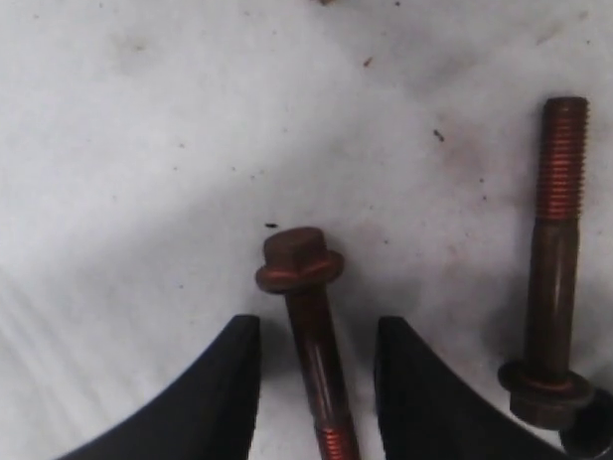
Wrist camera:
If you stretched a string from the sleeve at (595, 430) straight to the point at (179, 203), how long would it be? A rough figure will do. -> 11 cm
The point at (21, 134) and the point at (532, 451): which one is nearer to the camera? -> the point at (532, 451)
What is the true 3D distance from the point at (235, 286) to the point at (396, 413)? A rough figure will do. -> 5 cm
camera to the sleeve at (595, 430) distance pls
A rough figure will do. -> 12 cm
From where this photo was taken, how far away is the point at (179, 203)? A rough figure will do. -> 12 cm
